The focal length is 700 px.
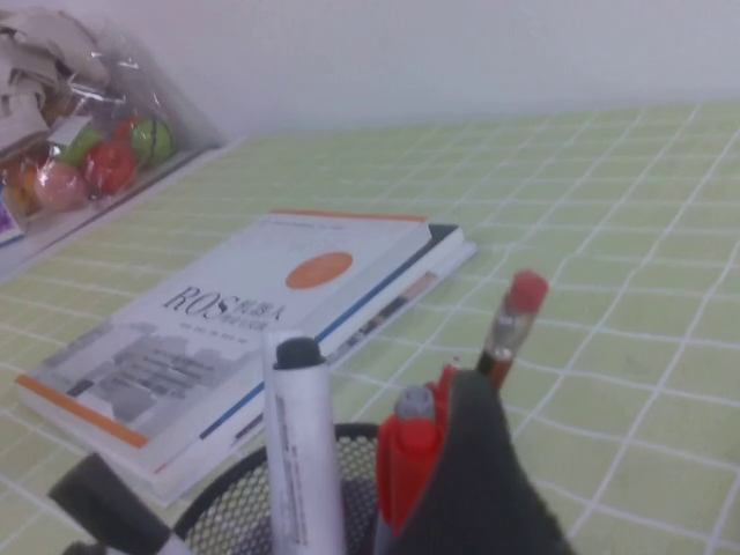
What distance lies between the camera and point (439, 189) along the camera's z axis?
664 mm

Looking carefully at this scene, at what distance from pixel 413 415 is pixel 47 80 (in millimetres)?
1204

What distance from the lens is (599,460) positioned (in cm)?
31.4

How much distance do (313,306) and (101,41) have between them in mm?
991

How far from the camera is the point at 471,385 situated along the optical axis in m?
0.108

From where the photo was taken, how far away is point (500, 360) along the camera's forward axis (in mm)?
144

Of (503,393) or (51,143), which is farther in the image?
(51,143)

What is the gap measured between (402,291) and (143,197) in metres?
0.618

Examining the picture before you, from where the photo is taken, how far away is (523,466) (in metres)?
0.082

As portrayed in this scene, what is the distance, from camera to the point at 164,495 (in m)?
0.381

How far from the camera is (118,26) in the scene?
119.5 cm

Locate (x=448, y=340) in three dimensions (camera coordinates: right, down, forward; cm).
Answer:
(5.4, 3.4, 43.4)

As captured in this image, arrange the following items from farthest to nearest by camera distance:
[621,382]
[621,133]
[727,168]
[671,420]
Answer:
[621,133]
[727,168]
[621,382]
[671,420]

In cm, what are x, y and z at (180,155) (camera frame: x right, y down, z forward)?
(-31.5, -22.9, 123.1)

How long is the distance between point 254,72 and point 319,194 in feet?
1.209

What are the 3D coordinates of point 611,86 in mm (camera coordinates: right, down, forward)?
(251, -201, 707)

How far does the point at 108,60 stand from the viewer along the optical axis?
1.227 meters

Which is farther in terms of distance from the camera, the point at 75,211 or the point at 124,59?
the point at 124,59

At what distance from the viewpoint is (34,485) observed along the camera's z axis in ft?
1.459

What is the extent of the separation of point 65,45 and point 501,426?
4.172ft

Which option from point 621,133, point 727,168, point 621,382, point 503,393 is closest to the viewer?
point 503,393

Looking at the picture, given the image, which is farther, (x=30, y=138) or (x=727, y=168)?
(x=30, y=138)

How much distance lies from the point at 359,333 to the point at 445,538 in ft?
1.318
